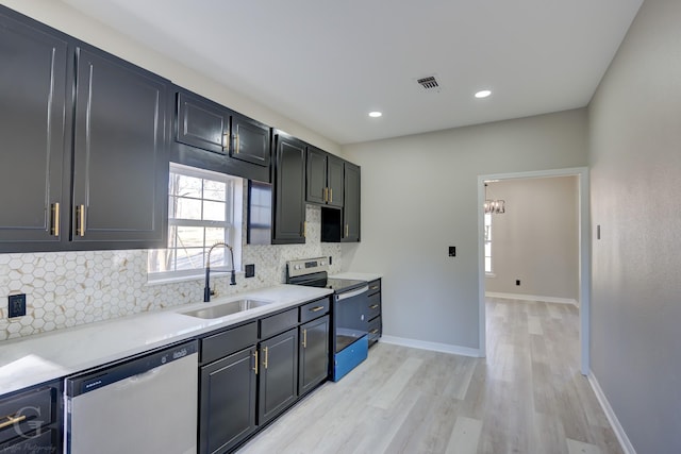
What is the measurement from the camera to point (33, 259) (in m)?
1.76

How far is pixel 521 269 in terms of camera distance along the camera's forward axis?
701 centimetres

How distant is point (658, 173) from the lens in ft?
5.56

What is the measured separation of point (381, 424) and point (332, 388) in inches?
26.4

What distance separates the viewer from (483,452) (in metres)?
2.18

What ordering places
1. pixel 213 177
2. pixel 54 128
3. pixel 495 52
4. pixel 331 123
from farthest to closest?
pixel 331 123 → pixel 213 177 → pixel 495 52 → pixel 54 128

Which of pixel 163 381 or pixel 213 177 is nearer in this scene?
pixel 163 381

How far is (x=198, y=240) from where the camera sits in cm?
277

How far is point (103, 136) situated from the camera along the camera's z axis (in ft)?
5.69

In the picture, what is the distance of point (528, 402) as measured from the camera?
282 centimetres

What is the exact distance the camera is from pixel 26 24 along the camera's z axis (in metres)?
1.46

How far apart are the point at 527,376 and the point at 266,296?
273 cm

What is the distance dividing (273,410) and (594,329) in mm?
2984

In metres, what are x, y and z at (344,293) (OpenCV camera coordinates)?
(0.04, 0.69, 3.37)

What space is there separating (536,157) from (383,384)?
9.54 ft

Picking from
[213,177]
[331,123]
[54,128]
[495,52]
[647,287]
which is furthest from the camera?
[331,123]

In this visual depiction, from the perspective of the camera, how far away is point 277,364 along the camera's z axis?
8.10 ft

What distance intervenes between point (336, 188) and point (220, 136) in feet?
5.94

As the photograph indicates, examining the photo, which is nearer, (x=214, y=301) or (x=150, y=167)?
(x=150, y=167)

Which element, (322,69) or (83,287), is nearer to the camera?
(83,287)

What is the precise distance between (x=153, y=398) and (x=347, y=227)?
300 cm

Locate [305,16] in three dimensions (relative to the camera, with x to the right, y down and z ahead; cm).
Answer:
(-21, -127, 199)

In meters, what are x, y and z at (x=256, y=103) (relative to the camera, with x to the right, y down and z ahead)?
(-0.84, -1.23, 3.29)
